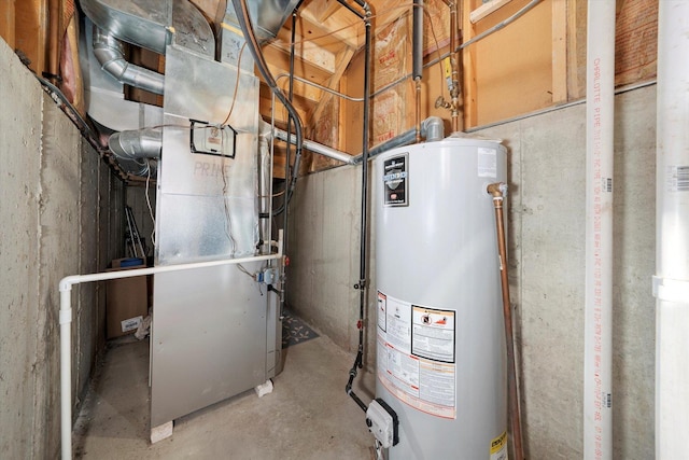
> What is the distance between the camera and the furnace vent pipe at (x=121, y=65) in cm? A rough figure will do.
149
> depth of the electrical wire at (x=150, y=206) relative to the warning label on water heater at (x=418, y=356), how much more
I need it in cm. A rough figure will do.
53
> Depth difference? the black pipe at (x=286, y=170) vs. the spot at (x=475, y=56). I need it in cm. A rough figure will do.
36
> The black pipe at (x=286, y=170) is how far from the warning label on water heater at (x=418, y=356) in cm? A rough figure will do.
119
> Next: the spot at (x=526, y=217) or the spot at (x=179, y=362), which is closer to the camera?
spot at (x=526, y=217)
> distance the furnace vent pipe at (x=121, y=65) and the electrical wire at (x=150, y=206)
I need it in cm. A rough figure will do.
71
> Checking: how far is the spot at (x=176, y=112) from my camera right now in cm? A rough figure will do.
142
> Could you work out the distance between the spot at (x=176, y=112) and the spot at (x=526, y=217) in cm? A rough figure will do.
161
